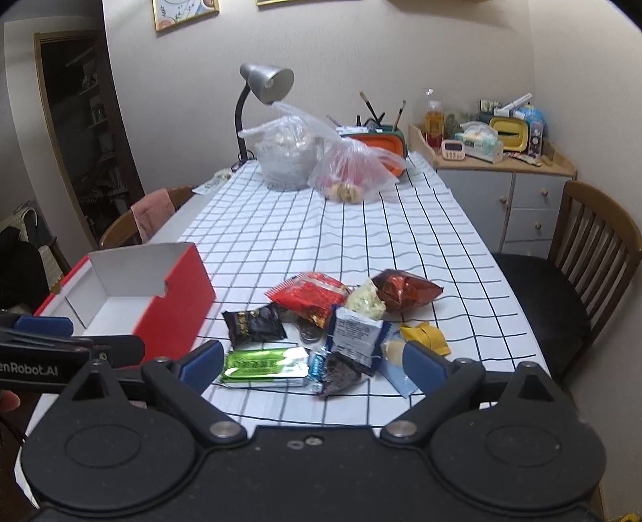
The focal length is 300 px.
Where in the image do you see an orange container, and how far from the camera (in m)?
[379, 142], 0.703 metres
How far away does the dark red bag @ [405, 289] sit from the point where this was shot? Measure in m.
around 0.360 metres
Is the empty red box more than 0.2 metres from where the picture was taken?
yes
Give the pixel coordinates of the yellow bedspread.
can't see any yellow bedspread
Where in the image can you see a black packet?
[254, 327]
